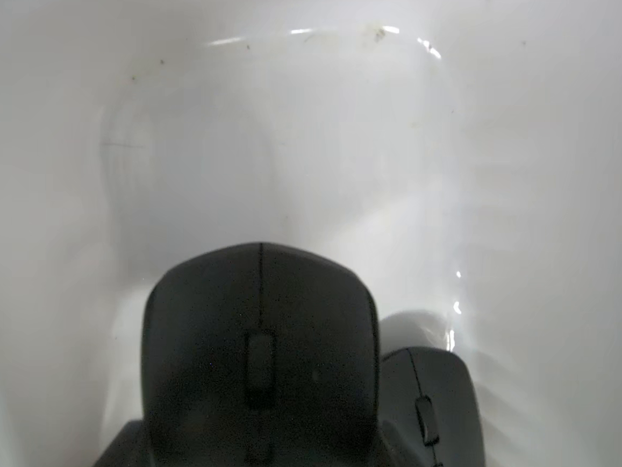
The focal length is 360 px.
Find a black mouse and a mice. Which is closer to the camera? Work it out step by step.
Black mouse: at (261, 319), depth ≈ 7.7 cm
Mice: at (429, 400), depth ≈ 13.6 cm
Depths: 7.7 < 13.6
Closer: black mouse
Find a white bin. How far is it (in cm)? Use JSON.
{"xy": [422, 106], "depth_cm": 13.1}
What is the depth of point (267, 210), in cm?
13.1
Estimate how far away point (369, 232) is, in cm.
13.9
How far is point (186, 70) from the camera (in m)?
0.12
